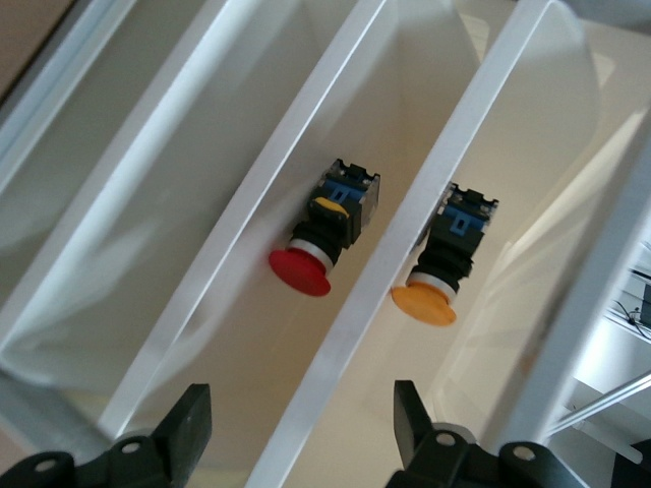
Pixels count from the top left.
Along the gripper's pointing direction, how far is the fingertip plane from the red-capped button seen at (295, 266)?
Around 46 mm to go.
